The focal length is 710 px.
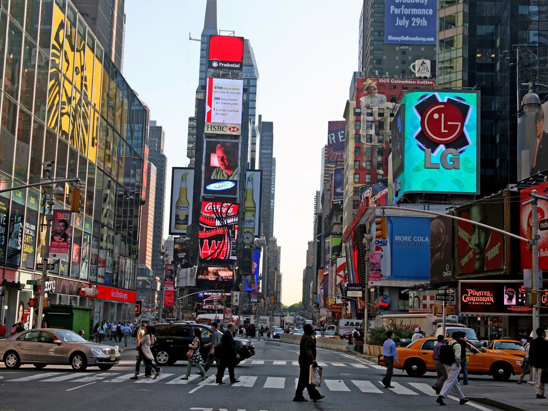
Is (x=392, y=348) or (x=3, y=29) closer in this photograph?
(x=392, y=348)

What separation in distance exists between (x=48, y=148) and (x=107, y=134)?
16968 mm

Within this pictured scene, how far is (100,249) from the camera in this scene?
6778 cm

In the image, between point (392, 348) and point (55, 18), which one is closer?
point (392, 348)

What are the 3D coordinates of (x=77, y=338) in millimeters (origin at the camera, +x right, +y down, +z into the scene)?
(-7166, 4842, 25816)

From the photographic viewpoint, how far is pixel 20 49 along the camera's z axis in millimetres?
45848

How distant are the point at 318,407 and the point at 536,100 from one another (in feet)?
37.5

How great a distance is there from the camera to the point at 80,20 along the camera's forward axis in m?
59.2

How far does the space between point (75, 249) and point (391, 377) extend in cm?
4125

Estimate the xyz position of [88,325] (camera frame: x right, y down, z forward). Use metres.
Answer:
(-10.42, 6.71, 39.76)

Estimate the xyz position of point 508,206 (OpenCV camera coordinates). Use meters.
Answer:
(17.67, 0.04, 53.50)

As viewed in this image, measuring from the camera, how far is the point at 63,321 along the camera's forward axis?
1490 inches

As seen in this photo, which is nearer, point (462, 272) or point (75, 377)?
point (75, 377)

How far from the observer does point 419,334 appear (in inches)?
1306

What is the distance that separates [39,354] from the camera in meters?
24.9

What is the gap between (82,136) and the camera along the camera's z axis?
2375 inches

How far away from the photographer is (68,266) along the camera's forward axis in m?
58.2

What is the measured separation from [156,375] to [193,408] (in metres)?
8.10

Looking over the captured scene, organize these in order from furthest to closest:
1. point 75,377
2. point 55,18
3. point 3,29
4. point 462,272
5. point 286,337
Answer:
1. point 286,337
2. point 462,272
3. point 55,18
4. point 3,29
5. point 75,377

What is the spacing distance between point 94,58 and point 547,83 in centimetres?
4894

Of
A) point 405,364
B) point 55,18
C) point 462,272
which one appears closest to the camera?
point 405,364

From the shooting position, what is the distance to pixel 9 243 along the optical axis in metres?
44.9

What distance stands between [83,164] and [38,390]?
149ft
